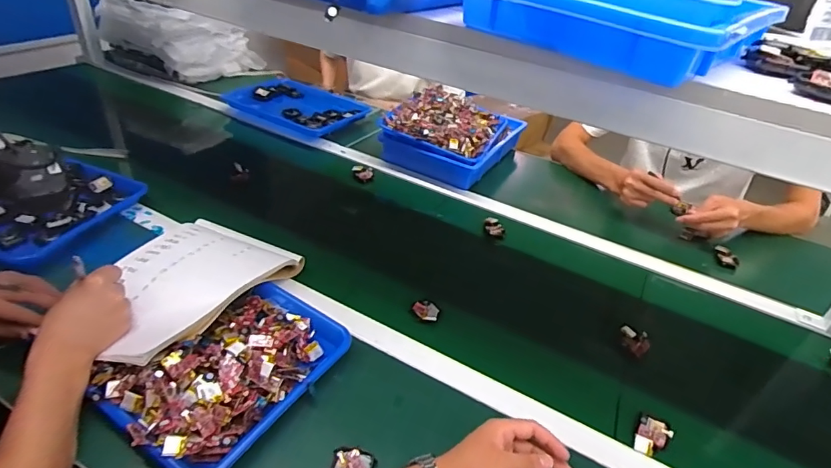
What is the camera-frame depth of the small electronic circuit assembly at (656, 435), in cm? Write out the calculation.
Edges: (635, 428), (668, 443)
True size across the line of sight ≈ 4.5 cm
Size in the image = √((668 - 635)² + (443 - 428)²) = 36 px
Focal length ≈ 470 px
Distance = focal length · true size / size in the image = 470 · 4.5 / 36 = 58.8 cm
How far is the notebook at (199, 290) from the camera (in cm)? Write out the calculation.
Edges: (99, 360), (282, 249)
True size across the line of sight ≈ 30.6 cm
Size in the image = √((282 - 99)² + (360 - 249)²) = 214 px
Distance = focal length · true size / size in the image = 470 · 30.6 / 214 = 67.2 cm
